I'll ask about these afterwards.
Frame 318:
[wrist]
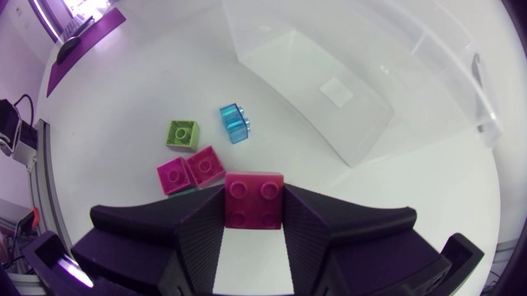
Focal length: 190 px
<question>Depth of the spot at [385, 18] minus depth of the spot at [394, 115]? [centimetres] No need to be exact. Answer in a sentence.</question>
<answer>The spot at [385, 18] is farther from the camera than the spot at [394, 115] by 13 centimetres.</answer>
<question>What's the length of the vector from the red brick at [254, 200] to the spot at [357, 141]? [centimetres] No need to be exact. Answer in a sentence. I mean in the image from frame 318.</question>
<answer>As the crow flies, the red brick at [254, 200] to the spot at [357, 141] is 18 centimetres.</answer>
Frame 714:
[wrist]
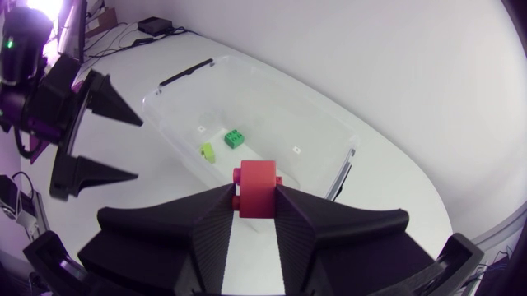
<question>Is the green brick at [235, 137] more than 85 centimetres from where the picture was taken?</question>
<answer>No.</answer>
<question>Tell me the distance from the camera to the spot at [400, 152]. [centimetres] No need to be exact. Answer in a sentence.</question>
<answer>The spot at [400, 152] appears at a camera distance of 49 centimetres.</answer>
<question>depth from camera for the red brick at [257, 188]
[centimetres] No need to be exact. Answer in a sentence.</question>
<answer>The camera is separated from the red brick at [257, 188] by 10 centimetres.</answer>
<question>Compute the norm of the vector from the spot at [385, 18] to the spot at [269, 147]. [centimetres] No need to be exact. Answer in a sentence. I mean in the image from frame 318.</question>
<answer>From the spot at [385, 18] to the spot at [269, 147] it is 53 centimetres.</answer>
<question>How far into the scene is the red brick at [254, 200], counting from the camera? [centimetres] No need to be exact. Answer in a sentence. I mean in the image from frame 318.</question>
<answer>In camera coordinates, the red brick at [254, 200] has a depth of 9 centimetres.</answer>
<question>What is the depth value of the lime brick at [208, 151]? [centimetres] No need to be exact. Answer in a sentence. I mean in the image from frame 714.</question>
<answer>Along the camera's viewing axis, the lime brick at [208, 151] is 36 centimetres out.</answer>
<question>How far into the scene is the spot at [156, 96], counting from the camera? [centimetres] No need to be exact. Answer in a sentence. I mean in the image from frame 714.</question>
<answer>The range from the camera to the spot at [156, 96] is 25 centimetres.</answer>
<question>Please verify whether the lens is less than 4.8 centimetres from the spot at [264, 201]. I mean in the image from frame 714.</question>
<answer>No.</answer>
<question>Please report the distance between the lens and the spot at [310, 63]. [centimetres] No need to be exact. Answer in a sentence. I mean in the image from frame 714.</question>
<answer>The depth at the spot at [310, 63] is 57 centimetres.</answer>
